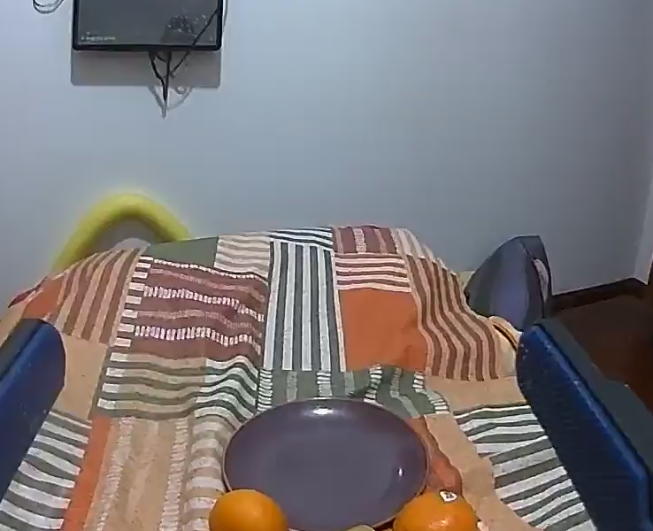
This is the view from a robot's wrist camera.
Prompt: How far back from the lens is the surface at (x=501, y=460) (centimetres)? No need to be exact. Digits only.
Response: 49

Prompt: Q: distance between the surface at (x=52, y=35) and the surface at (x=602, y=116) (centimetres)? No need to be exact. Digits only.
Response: 193

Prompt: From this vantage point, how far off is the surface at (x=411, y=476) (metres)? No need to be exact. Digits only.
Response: 0.49

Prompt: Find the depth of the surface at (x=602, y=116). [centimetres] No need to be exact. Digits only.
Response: 188

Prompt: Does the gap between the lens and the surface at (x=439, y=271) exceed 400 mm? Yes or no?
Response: yes

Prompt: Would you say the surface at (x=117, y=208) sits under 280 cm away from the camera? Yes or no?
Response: yes

